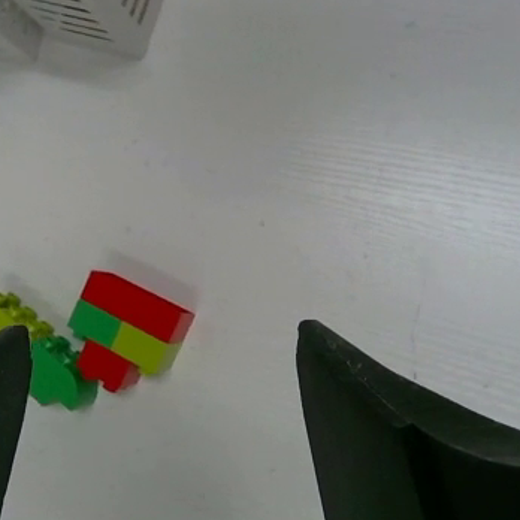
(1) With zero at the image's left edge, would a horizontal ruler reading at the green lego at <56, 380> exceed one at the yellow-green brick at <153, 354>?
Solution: No
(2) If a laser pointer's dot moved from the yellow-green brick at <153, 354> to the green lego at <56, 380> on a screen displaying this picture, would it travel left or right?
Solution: Left
